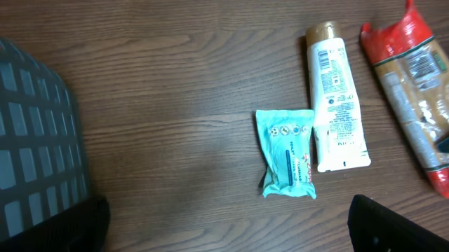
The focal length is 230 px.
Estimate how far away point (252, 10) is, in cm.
34.7
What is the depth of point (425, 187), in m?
0.373
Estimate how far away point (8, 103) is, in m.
0.172
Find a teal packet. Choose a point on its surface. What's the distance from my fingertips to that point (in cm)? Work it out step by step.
Where the fingertips would meet: pixel (223, 207), depth ≈ 9.5 cm
Teal packet: pixel (284, 125), depth ≈ 32.4 cm
Forward = object depth - fingertip depth = 32.4 - 9.5 = 22.9 cm
Right of the fingertips ≈ 8.4 cm
Down from the fingertips ≈ -3.5 cm
Straight-line distance = sqrt(forward^2 + right^2 + down^2) = sqrt(22.9^2 + 8.4^2 + (-3.5)^2) = 24.6 cm
